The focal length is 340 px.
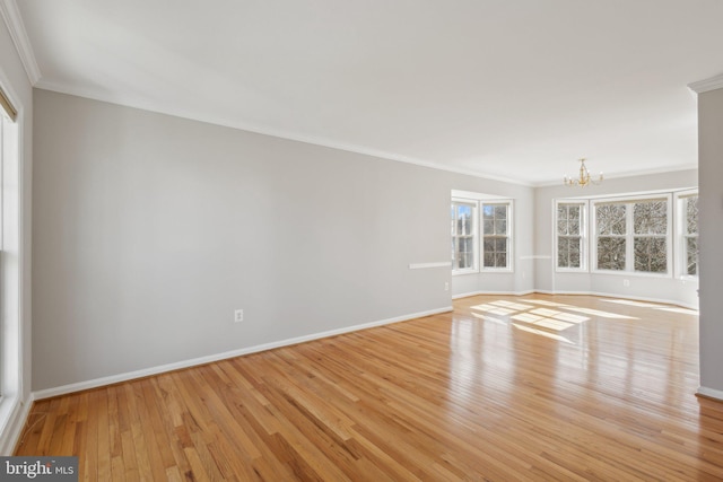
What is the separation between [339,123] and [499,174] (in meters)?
4.04

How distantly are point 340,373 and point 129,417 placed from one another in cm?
161

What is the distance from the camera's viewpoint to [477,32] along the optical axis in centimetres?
201

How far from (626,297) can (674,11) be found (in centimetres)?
651

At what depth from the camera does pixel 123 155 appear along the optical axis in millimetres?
2908

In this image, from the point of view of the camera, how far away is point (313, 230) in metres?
4.05

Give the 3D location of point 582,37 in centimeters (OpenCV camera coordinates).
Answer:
(135, -124, 206)

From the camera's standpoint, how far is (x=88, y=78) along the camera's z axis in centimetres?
258

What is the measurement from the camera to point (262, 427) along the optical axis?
7.29ft

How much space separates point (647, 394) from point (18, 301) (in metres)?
4.54

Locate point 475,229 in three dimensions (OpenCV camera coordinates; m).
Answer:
(2.45, -0.24, 7.30)

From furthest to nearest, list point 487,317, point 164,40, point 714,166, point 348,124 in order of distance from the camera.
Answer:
point 487,317 → point 348,124 → point 714,166 → point 164,40

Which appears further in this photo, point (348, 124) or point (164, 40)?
point (348, 124)

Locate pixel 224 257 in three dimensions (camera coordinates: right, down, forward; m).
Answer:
(-1.38, 0.17, 3.41)

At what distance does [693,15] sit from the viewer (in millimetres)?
1840

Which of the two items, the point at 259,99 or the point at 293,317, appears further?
the point at 293,317

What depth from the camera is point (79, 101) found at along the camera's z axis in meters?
2.74

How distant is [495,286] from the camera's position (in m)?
7.32

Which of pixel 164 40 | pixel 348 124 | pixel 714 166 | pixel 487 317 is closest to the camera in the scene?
pixel 164 40

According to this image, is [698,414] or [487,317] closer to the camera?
[698,414]

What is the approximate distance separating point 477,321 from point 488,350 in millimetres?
1356

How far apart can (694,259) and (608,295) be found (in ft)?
4.99

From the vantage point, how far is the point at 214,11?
1.85 meters
